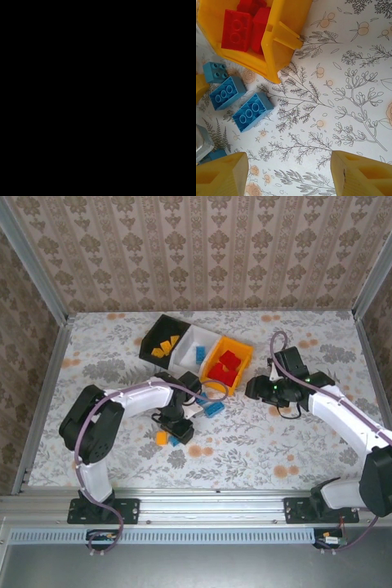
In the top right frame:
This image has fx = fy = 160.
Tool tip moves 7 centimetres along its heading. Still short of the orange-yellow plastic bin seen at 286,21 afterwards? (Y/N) Y.
